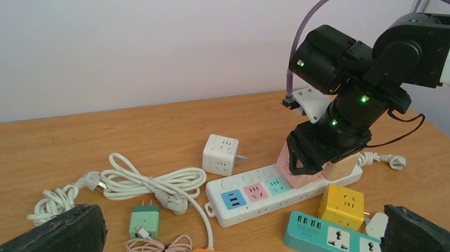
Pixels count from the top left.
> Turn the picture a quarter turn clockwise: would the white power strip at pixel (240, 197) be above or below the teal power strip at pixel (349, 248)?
above
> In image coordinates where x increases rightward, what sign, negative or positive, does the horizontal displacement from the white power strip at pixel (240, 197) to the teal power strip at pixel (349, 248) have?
positive
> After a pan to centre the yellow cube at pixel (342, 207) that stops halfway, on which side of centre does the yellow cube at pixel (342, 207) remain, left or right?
right
